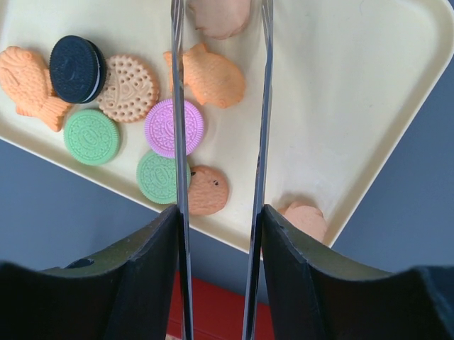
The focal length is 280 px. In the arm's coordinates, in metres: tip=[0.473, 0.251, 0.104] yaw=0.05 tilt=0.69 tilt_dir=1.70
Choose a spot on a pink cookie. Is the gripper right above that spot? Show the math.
Pink cookie: at (159, 134)
Spot straight below the gripper: (227, 180)
Gap right in the image ≈ -0.049 m
Gap up in the image ≈ 0.037 m
Image right, in the arm's axes = (cos(yaw), sin(yaw)) = (cos(0.05), sin(0.05)) = (0.999, 0.050)
Image up, in the arm's axes = (-sin(yaw), cos(yaw)) = (-0.050, 0.999)
Move = gap right × image right + gap up × image up = -0.049 × (0.999, 0.050) + 0.037 × (-0.050, 0.999) = (-0.051, 0.035) m
New position = tip + move = (0.473, 0.251) + (-0.051, 0.035) = (0.422, 0.286) m
Distance to move = √((-0.051)² + 0.035²) = 0.062 m
Lined up (within 0.02 m)? 0.062 ≥ 0.02, so no
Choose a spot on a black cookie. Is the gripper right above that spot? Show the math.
Black cookie: at (78, 67)
Spot straight below the gripper: (227, 180)
Gap right in the image ≈ -0.103 m
Gap up in the image ≈ 0.082 m
Image right, in the arm's axes = (cos(yaw), sin(yaw)) = (cos(0.05), sin(0.05)) = (0.999, 0.050)
Image up, in the arm's axes = (-sin(yaw), cos(yaw)) = (-0.050, 0.999)
Move = gap right × image right + gap up × image up = -0.103 × (0.999, 0.050) + 0.082 × (-0.050, 0.999) = (-0.107, 0.077) m
New position = tip + move = (0.473, 0.251) + (-0.107, 0.077) = (0.366, 0.328) m
Distance to move = √((-0.107)² + 0.077²) = 0.132 m
Lined up (within 0.02 m)? 0.132 ≥ 0.02, so no
